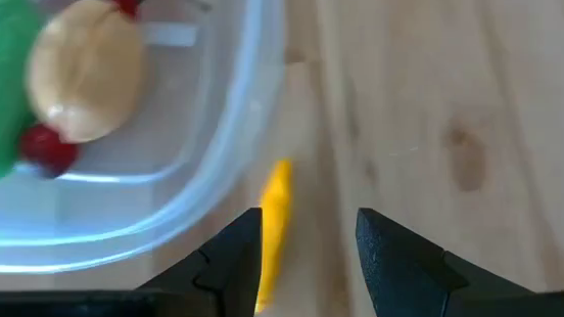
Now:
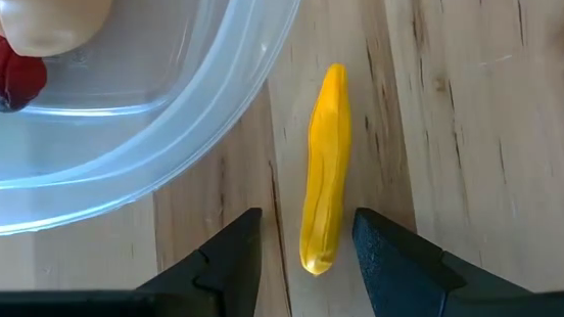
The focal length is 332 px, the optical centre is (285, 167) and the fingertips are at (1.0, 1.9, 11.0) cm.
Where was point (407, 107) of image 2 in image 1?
[345, 188]
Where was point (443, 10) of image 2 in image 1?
[370, 121]
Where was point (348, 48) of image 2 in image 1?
[300, 146]
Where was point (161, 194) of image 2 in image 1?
[158, 251]
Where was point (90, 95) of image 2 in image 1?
[110, 167]
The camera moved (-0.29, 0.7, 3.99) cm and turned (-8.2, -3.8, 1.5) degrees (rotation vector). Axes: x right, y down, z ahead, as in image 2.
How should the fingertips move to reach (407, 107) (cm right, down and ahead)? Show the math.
Same point in image 1: (345, 188)
Lens distortion: small
Corrected for the turn = (345, 188) rotated by (8.2, 3.8, -1.5) degrees = (368, 138)
Shift in x = 368 - 407 = -39 px
Pixels from centre = 368 - 285 = 83 px
Depth = (focal length * move right - pixels from centre * move ahead) / shift = (332 * (-0.29) - 83 * 3.99) / (-39) = (-96.28 - 331.17) / (-39) = -427.45 / (-39) = 11.0 cm
Right of the camera = (x - centre x) * depth / focal length = (407 - 285) * 11.0 / 332 = 4.0 cm
Down from the camera = (y - centre y) * depth / focal length = (107 - 167) * 11.0 / 332 = -2.0 cm
Offset = (right, down, depth) - fingertips = (4.0, -2.0, 11.0) - (1.0, 1.9, 11.0) = (3.0, -3.9, 0.0) cm
Between the fingers? no
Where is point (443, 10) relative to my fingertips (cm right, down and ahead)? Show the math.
Same point in image 1: (370, 121)
Lens distortion: small
Corrected for the turn = (370, 121) rotated by (8.2, 3.8, -1.5) degrees = (395, 67)
Shift in y = 67 - 10 = 57 px
Pixels from centre = 67 - 167 = -100 px
Depth = (focal length * move down - pixels from centre * move ahead) / shift = (332 * 0.7 - (-100) * 3.99) / 57 = (232.4 - (-399)) / 57 = 631.4 / 57 = 11.1 cm
Right of the camera = (x - centre x) * depth / focal length = (443 - 285) * 11.1 / 332 = 5.3 cm
Down from the camera = (y - centre y) * depth / focal length = (10 - 167) * 11.1 / 332 = -5.2 cm
Offset = (right, down, depth) - fingertips = (5.3, -5.2, 11.1) - (1.0, 1.9, 11.0) = (4.3, -7.1, 0.1) cm
Between the fingers? no
